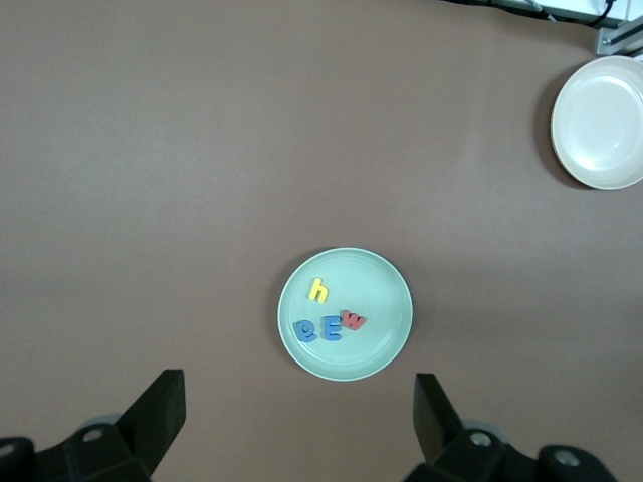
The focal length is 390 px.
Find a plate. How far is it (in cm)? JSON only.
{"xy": [360, 283], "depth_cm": 58.9}
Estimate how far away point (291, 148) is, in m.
0.57
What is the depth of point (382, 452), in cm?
62.2
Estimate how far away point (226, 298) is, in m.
0.58
